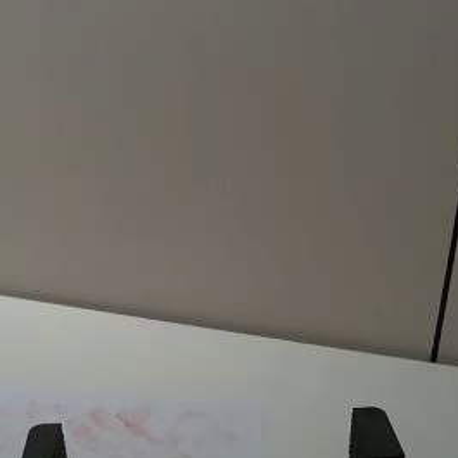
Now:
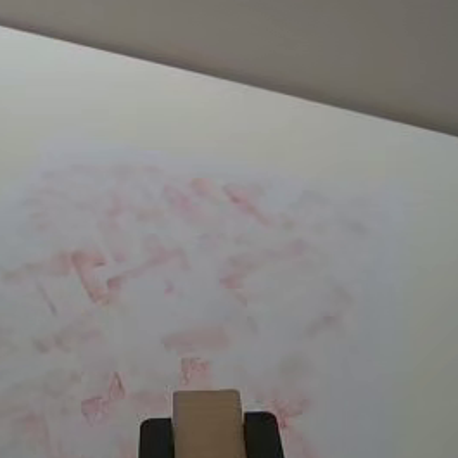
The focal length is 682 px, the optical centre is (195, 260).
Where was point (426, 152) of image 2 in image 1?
[275, 361]
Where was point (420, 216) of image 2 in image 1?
[276, 419]
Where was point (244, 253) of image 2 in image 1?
out of view
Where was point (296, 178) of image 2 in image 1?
[175, 398]
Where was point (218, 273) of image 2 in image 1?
out of view
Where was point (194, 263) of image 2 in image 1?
out of view
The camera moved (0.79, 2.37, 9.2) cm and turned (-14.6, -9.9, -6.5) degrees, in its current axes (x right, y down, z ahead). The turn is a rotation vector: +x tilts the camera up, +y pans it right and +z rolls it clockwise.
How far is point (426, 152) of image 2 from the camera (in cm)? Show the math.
Same point in image 1: (275, 361)
Lens distortion: small
Corrected for the turn = (275, 361) rotated by (14.6, 9.9, 6.5) degrees = (395, 202)
Parallax in y = 202 − 152 = 50 px
Pixels from centre = 202 − 260 = -58 px
Depth = (focal length × move down − pixels from centre × move ahead) / parallax = (682 × 2.37 − (-58) × 9.2) / 50 = (1616.34 − (-533.6)) / 50 = 2149.94 / 50 = 43.0 cm
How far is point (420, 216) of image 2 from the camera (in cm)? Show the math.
Same point in image 1: (276, 419)
Lens distortion: small
Corrected for the turn = (276, 419) rotated by (14.6, 9.9, 6.5) degrees = (386, 260)
Parallax in y = 260 − 216 = 44 px
Pixels from centre = 260 − 260 = 0 px
Depth = (focal length × move down − pixels from centre × move ahead) / parallax = (682 × 2.37 − 0 × 9.2) / 44 = (1616.34 − 0) / 44 = 1616.34 / 44 = 36.7 cm
